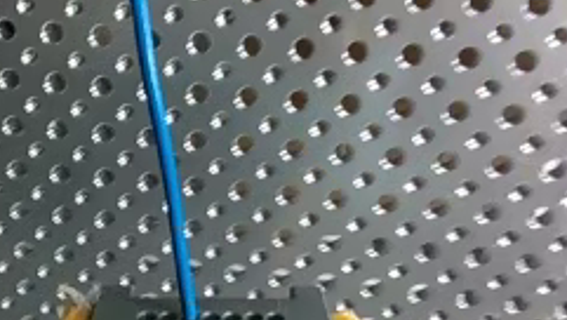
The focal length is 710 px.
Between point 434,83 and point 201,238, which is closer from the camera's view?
point 434,83

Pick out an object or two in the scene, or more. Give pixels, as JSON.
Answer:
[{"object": "blue cable", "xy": [158, 123]}]

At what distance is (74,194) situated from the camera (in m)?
0.30

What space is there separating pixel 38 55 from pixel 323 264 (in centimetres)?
14.4

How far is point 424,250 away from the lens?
0.973 ft

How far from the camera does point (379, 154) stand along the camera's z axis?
0.28 m

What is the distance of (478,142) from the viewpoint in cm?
28.0

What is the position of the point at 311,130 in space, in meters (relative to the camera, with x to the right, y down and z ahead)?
(0.011, -0.011, 0.281)

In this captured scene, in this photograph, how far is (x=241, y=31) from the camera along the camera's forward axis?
269 millimetres

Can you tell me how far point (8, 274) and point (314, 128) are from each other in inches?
6.12

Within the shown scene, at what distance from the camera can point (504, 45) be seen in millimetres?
264

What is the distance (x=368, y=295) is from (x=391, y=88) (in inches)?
3.50

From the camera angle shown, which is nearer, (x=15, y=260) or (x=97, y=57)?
(x=97, y=57)

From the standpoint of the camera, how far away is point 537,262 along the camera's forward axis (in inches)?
11.49

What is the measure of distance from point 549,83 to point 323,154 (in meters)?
0.08

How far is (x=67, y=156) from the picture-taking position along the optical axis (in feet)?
0.95

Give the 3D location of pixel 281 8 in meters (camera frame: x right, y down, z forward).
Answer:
(-0.001, -0.055, 0.265)
